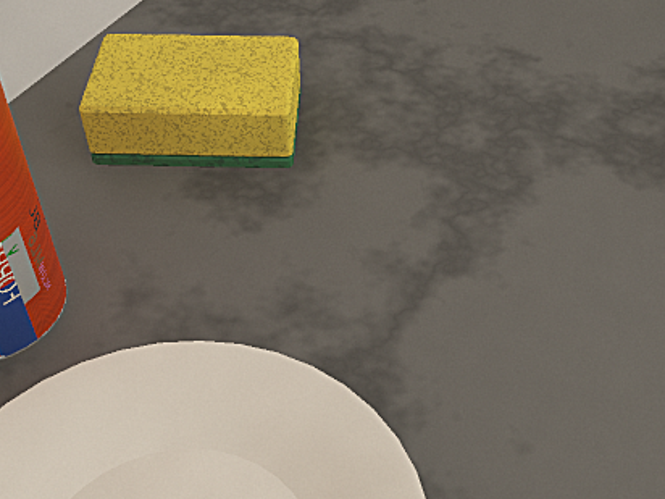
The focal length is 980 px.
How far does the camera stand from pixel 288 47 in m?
0.482

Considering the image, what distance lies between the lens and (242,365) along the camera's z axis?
0.362 m

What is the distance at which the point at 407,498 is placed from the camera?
0.319 m

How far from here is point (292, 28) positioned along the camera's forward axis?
55.5cm

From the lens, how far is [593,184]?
0.458 m

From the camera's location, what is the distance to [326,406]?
0.349m
